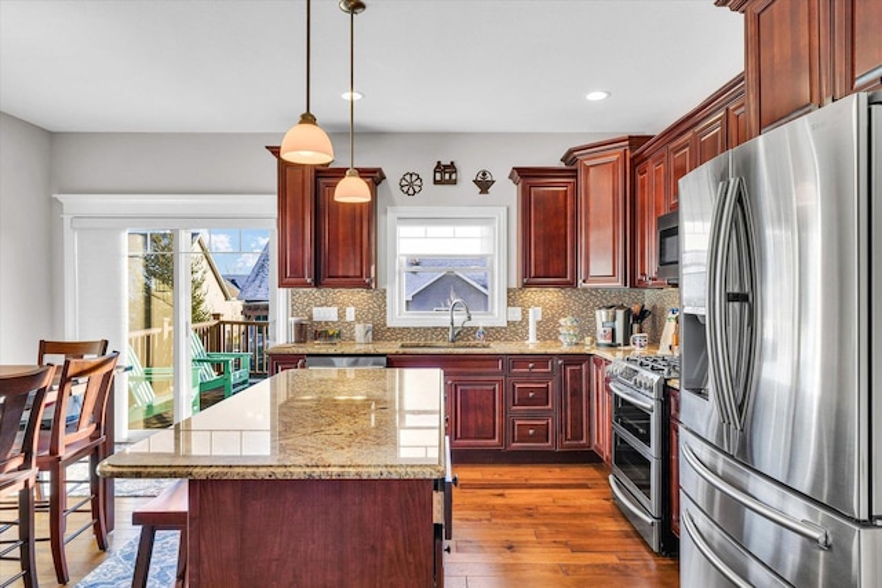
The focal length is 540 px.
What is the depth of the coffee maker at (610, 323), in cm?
428.5
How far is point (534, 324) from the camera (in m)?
4.701
